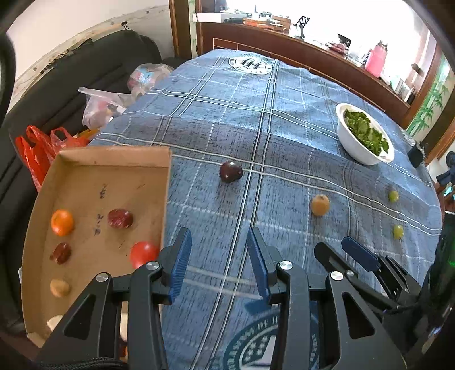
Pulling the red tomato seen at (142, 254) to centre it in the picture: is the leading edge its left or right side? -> right
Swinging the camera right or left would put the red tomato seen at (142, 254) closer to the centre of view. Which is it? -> left
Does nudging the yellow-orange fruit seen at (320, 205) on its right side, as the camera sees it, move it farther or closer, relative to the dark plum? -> closer
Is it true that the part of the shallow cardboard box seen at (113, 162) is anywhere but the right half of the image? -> yes
